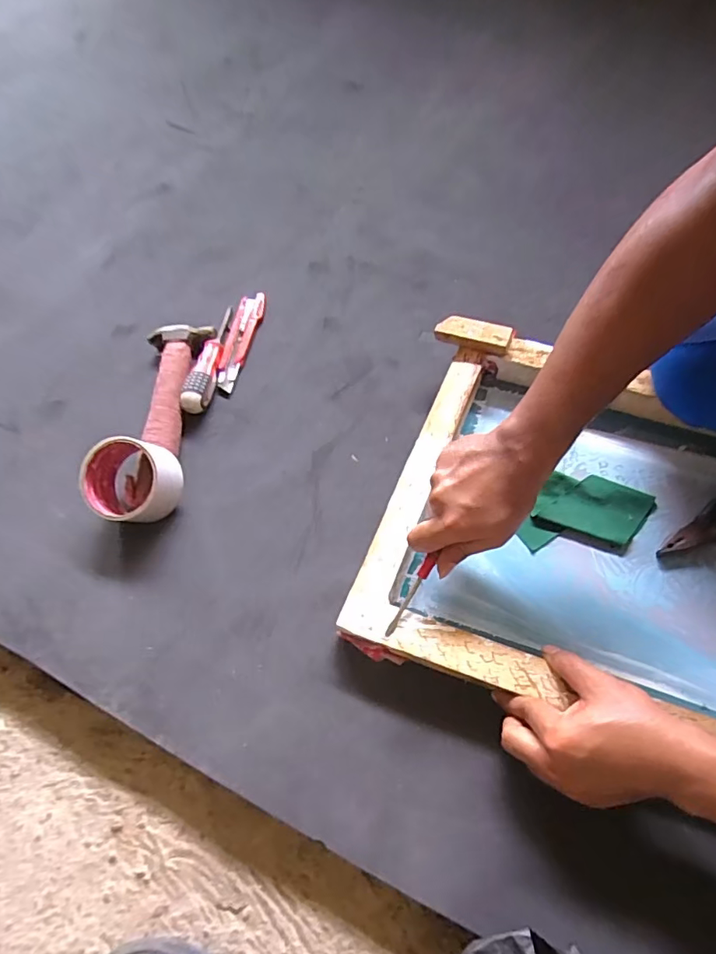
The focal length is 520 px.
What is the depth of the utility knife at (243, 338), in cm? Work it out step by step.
Edges: (261, 292), (219, 392)
Actual size across the line of sight ≈ 13.4 cm
Size in the image = sqrt((261 - 219)^2 + (392 - 292)^2) = 108 px
Distance from the camera = focal length * actual size / size in the image = 520 * 13.4 / 108 = 64.5 cm
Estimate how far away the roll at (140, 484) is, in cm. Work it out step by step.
Edges: (79, 480), (183, 480)
Actual size across the line of sight ≈ 11.1 cm
Size in the image = 183 - 79 = 104 px
Distance from the camera = focal length * actual size / size in the image = 520 * 11.1 / 104 = 55.5 cm
